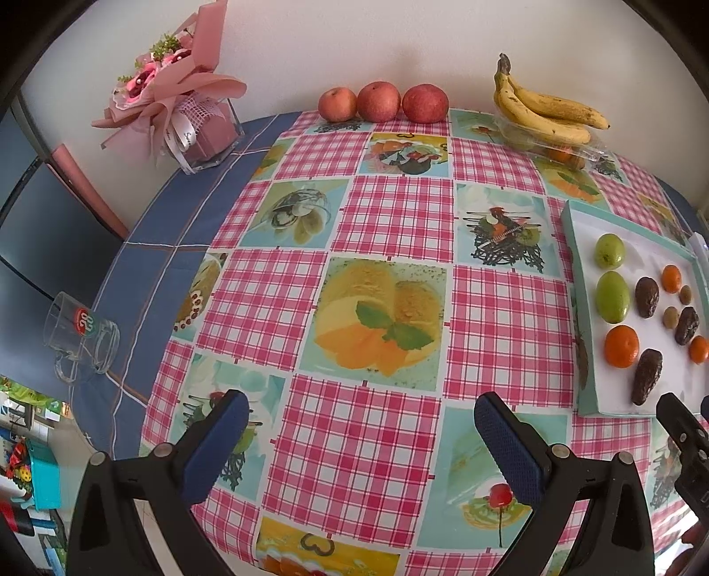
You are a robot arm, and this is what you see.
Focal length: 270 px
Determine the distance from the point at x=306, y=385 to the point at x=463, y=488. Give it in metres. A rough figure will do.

About 0.15 metres.

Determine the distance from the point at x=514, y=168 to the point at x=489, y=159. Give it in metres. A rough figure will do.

About 0.04 metres.

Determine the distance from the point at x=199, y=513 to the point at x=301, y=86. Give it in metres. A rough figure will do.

About 0.67 metres.

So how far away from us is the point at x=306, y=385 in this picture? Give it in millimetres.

It's 210 millimetres away.

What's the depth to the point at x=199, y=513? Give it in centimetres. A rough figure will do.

17 centimetres or so.

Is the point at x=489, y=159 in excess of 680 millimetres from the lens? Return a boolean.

false

